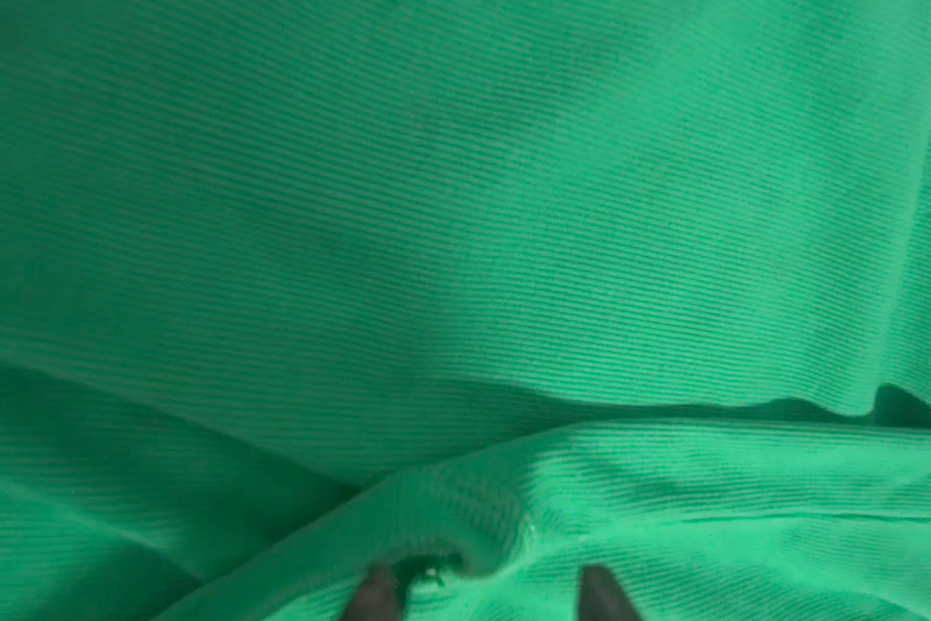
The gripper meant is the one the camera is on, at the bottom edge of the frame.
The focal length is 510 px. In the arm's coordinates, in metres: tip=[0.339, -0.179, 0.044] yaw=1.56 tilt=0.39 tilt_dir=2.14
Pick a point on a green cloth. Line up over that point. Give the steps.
Green cloth: pixel (523, 214)
Spot straight below the gripper: (443, 491)
Gap right in the image ≈ 0.020 m
Gap up in the image ≈ 0.061 m
Image right, in the arm's axes = (cos(yaw), sin(yaw)) = (cos(1.56), sin(1.56)) = (0.011, 1.000)
Image up, in the arm's axes = (-sin(yaw), cos(yaw)) = (-1.000, 0.011)
Move = gap right * image right + gap up * image up = 0.020 * (0.011, 1.000) + 0.061 * (-1.000, 0.011) = (-0.061, 0.021) m
Goal = tip + move = (0.339, -0.179) + (-0.061, 0.021) = (0.278, -0.158) m
Distance to move = sqrt((-0.061)^2 + 0.021^2) = 0.065 m
Lined up before the move (within 0.02 m)? 0.065 >= 0.02, so no
